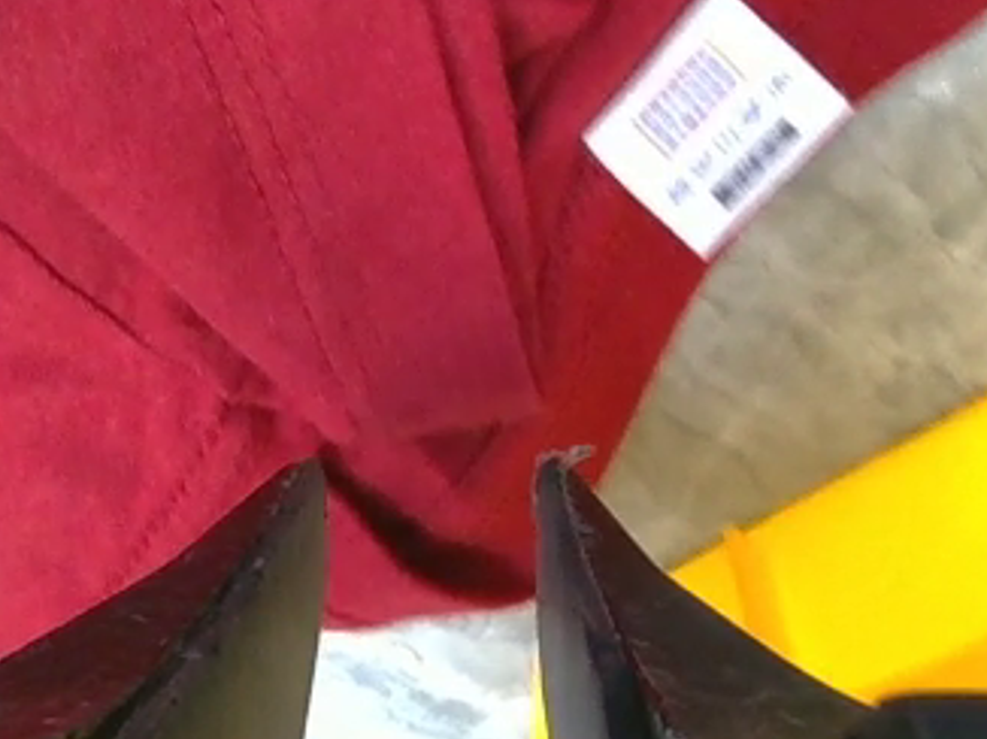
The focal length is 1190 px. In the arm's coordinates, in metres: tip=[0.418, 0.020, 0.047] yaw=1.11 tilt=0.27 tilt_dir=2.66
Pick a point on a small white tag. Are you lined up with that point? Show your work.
Small white tag: pixel (719, 119)
Going straight down, the gripper lands at: (430, 405)
Error right in the picture ≈ 0.036 m
Error up in the picture ≈ 0.040 m
Picture right, in the arm's axes = (cos(yaw), sin(yaw)) = (cos(1.11), sin(1.11)) = (0.445, 0.896)
Picture up, in the arm's axes = (-sin(yaw), cos(yaw)) = (-0.896, 0.445)
Move = error right × picture right + error up × picture up = 0.036 × (0.445, 0.896) + 0.040 × (-0.896, 0.445) = (-0.020, 0.050) m
New position = tip + move = (0.418, 0.020) + (-0.020, 0.050) = (0.398, 0.070) m
Length of the move = √((-0.020)² + 0.050²) = 0.054 m
Lined up (within 0.02 m)? 0.054 ≥ 0.02, so no
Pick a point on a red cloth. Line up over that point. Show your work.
Red cloth: pixel (52, 53)
Going straight down, the gripper lands at: (430, 405)
Error right in the picture ≈ -0.040 m
Error up in the picture ≈ 0.052 m
Picture right, in the arm's axes = (cos(yaw), sin(yaw)) = (cos(1.11), sin(1.11)) = (0.445, 0.896)
Picture up, in the arm's axes = (-sin(yaw), cos(yaw)) = (-0.896, 0.445)
Move = error right × picture right + error up × picture up = -0.040 × (0.445, 0.896) + 0.052 × (-0.896, 0.445) = (-0.064, -0.013) m
New position = tip + move = (0.418, 0.020) + (-0.064, -0.013) = (0.354, 0.007) m
Length of the move = √((-0.064)² + (-0.013)²) = 0.065 m
Lined up already (within 0.02 m)? 0.065 ≥ 0.02, so no
